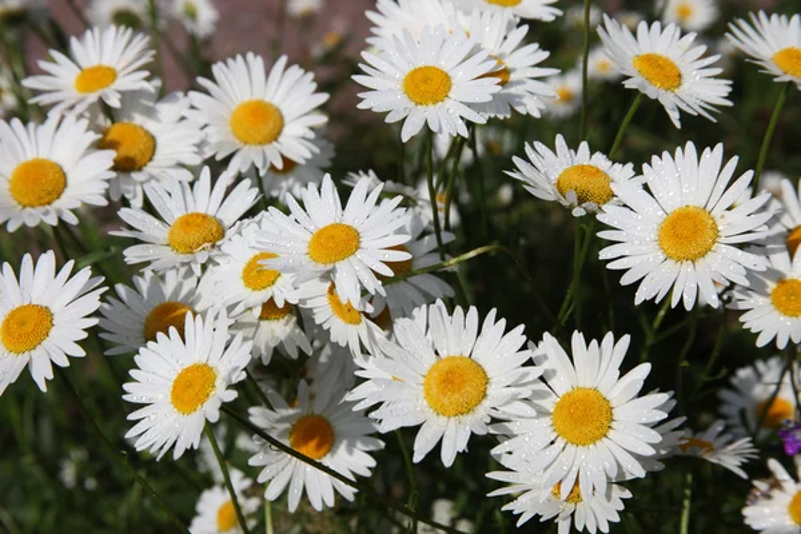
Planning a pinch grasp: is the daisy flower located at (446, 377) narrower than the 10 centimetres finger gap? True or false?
True.
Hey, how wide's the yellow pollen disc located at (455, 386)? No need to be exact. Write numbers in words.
Two centimetres.
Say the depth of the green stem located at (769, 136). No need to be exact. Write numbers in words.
Forty centimetres.
